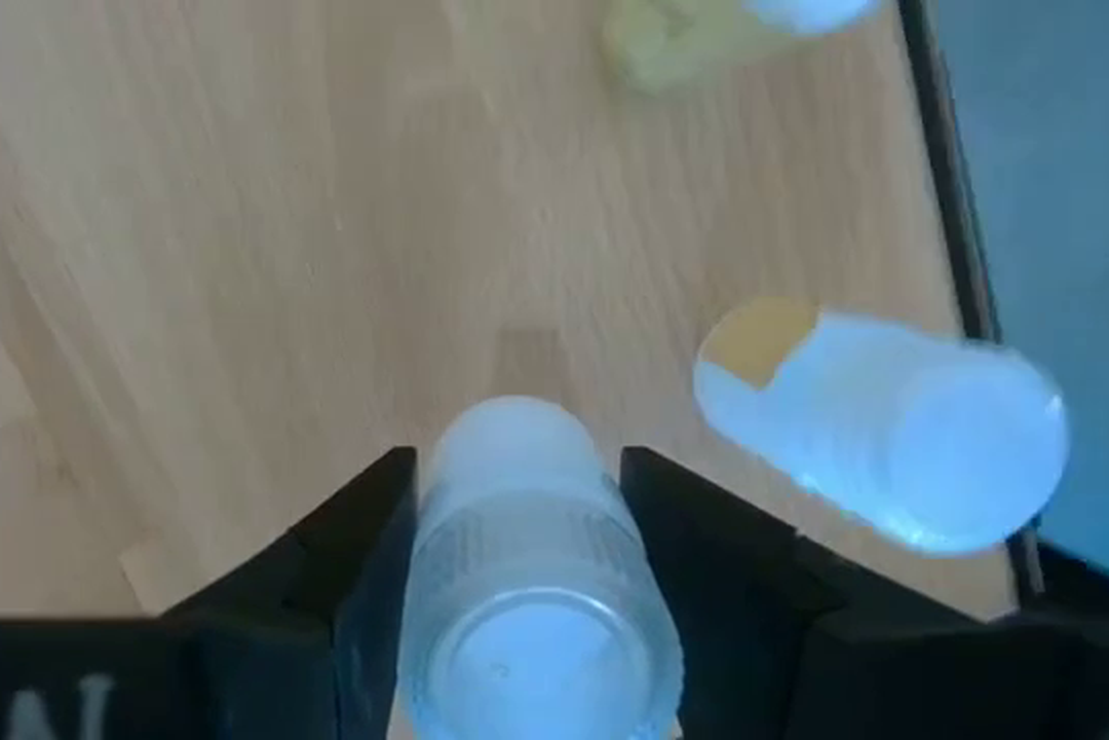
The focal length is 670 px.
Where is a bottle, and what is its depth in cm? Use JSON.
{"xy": [906, 420], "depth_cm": 9.6}
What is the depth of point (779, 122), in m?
0.144
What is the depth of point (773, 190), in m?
0.146
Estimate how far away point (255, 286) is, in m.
0.145
